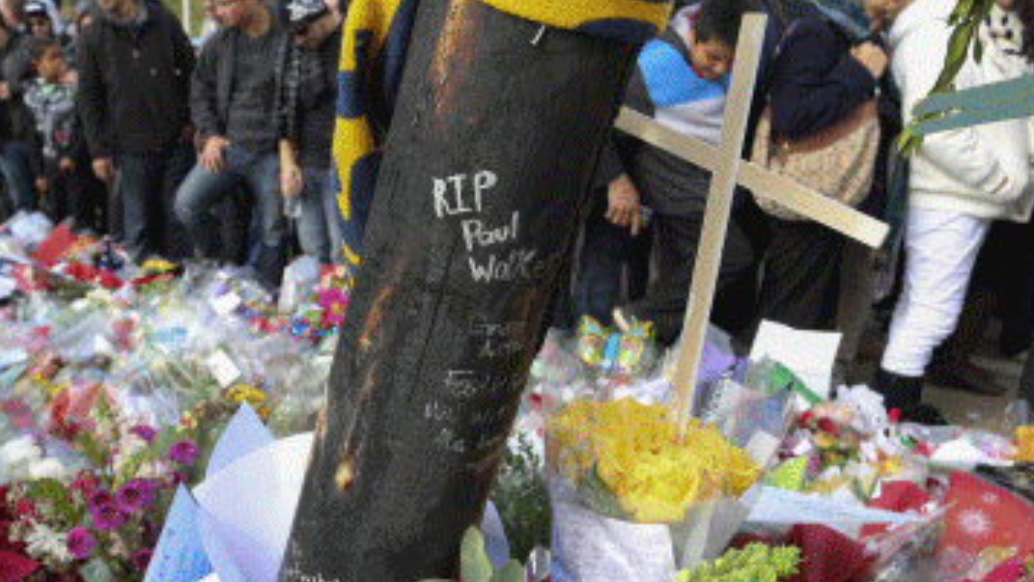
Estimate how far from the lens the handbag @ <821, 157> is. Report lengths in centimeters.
Approximately 309.5 cm.
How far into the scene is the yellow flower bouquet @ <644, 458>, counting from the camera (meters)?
About 1.431 m.
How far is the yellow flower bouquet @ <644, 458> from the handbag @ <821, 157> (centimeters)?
The distance is about 197.3 cm.
